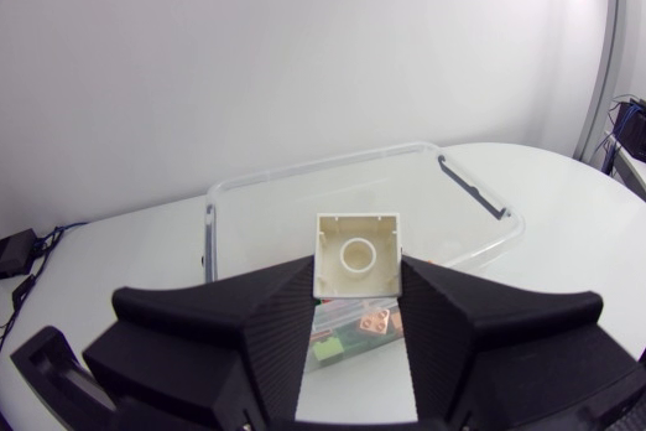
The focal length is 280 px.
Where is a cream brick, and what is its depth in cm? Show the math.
Location: (358, 248)
Edges: (357, 214), (357, 297)
Span in the image = 297 - 214 = 83 px
Actual span: about 3.1 cm
Distance from the camera = focal length * actual span / span in the image = 280 * 3.1 / 83 = 10.5 cm
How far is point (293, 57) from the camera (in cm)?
48.5
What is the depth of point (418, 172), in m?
0.369
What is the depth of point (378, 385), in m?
0.261
